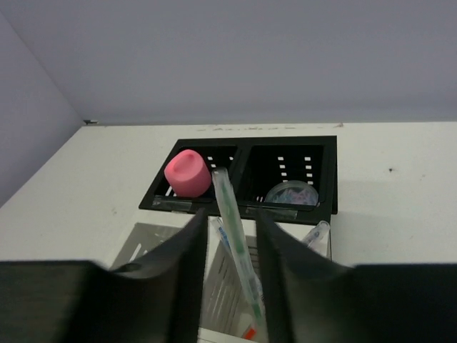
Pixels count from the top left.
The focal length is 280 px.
Which side would I find the round grey-blue puck on relative to my fingers, left or right?

right

Which side would I find the pink eraser on relative to my fingers, left or right?

left

how far the thin pale pen from gripper fingers

0.9 centimetres

what depth is the pink eraser at

27.3 centimetres

